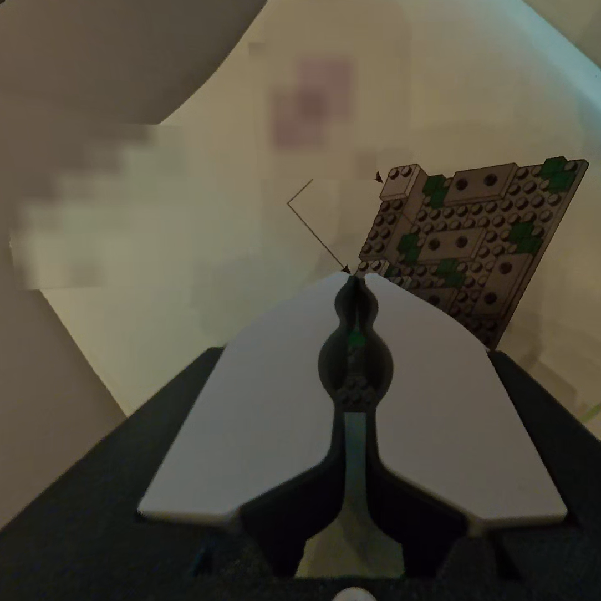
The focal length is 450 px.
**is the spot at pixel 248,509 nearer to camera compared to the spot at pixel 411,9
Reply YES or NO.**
YES.

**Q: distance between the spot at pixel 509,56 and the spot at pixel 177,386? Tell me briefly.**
Best guess: 129 mm.

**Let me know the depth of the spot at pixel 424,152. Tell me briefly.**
133 mm.

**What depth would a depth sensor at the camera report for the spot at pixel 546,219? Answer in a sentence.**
It's about 118 mm away.

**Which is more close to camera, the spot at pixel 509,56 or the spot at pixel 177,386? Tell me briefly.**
Closer: the spot at pixel 177,386

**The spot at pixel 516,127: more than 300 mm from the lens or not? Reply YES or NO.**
NO.

